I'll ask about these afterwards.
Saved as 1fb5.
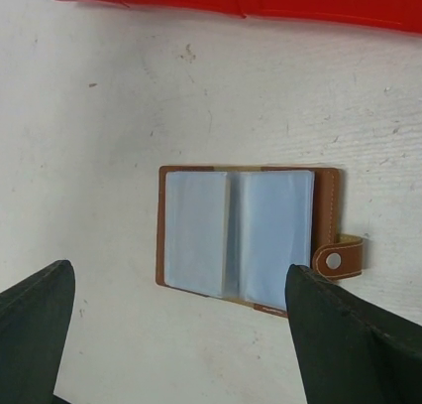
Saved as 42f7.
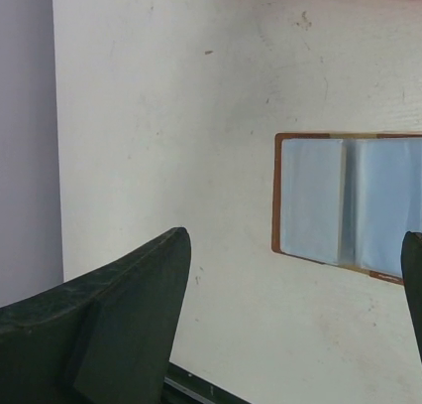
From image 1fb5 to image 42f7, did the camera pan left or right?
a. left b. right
a. left
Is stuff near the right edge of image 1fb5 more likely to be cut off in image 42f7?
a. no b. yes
b. yes
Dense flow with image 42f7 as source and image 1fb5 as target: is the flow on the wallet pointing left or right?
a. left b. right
a. left
